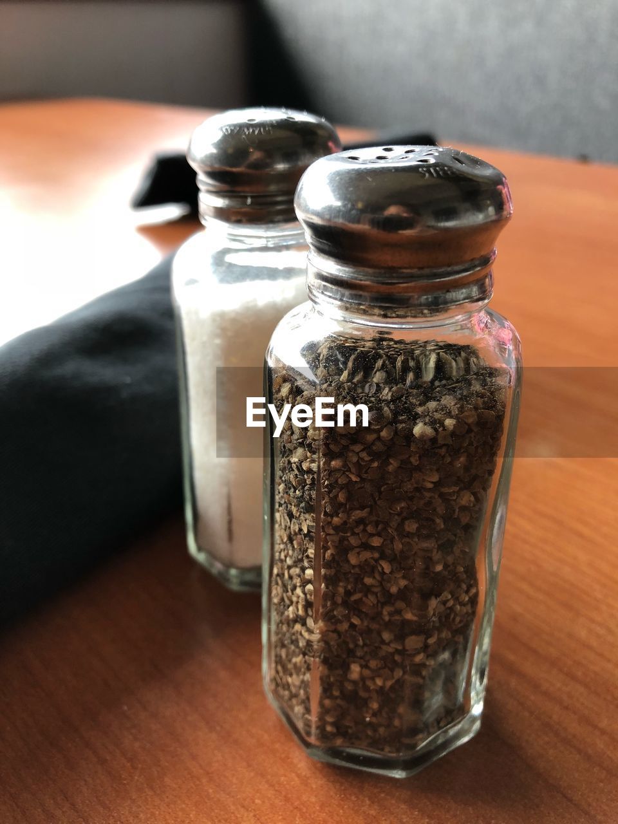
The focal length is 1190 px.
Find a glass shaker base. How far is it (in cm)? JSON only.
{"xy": [392, 761], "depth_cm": 21.4}
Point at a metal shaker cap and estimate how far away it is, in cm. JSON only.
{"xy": [403, 210], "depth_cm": 17.9}
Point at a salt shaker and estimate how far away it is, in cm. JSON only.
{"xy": [392, 472], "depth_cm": 19.6}
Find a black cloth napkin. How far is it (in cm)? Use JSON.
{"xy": [94, 418], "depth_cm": 25.6}
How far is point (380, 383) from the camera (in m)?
0.194
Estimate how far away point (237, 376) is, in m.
0.243
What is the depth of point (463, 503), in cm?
20.3
